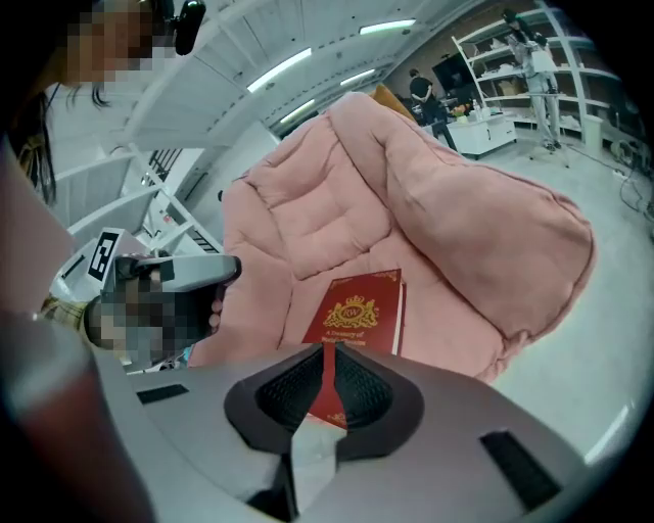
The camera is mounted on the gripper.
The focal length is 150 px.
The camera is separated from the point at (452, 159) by 7.5 inches.
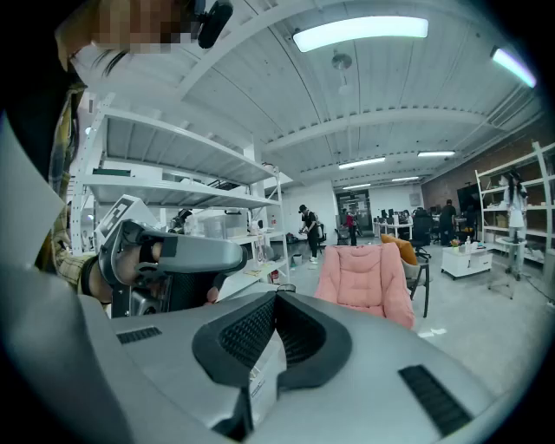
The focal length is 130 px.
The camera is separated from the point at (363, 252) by 39.3 inches.
